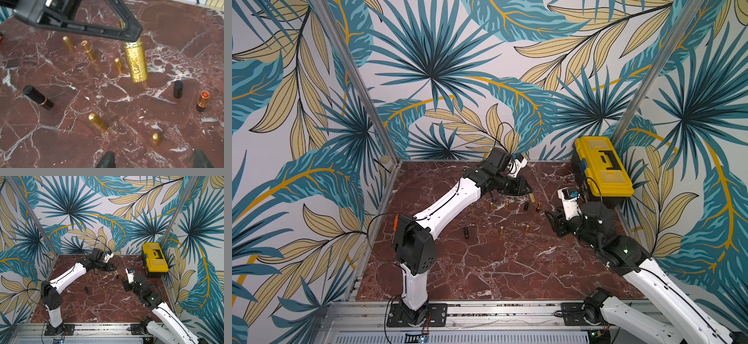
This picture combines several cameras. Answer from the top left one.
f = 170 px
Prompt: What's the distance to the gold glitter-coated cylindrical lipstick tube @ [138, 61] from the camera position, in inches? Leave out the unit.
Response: 6.4

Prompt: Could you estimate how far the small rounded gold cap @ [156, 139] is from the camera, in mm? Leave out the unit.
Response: 318

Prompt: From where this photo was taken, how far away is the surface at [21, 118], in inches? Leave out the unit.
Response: 18.5

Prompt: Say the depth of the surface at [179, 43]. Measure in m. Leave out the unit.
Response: 0.444

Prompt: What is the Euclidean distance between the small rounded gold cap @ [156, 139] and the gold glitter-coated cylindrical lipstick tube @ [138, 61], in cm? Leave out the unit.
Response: 20.5

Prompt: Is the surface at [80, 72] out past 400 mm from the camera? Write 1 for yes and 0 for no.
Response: 1

